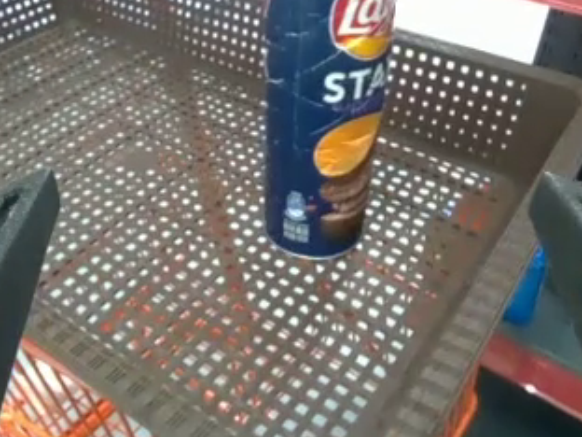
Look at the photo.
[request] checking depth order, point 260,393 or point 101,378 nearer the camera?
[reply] point 101,378
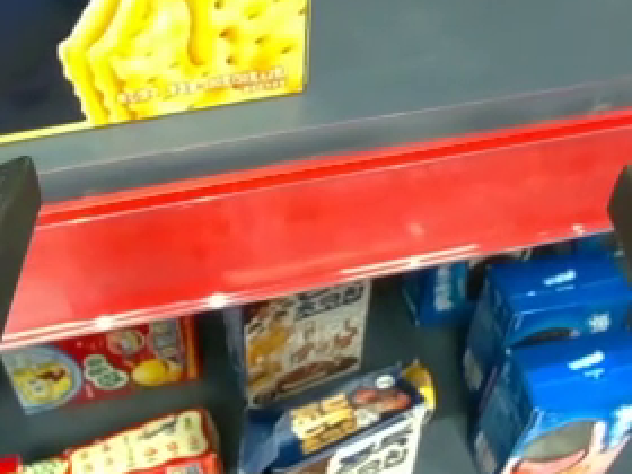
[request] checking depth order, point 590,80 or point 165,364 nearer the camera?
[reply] point 590,80
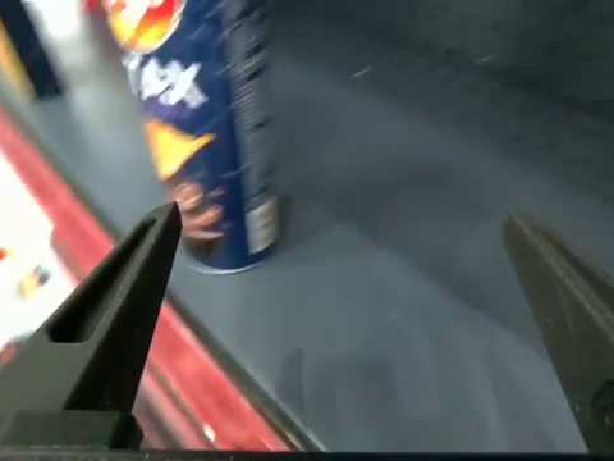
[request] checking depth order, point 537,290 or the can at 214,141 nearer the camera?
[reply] point 537,290
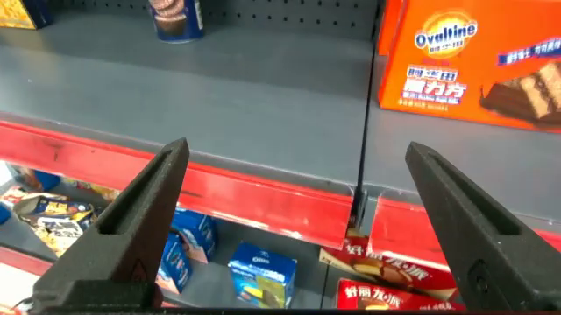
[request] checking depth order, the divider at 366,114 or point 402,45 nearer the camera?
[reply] point 402,45
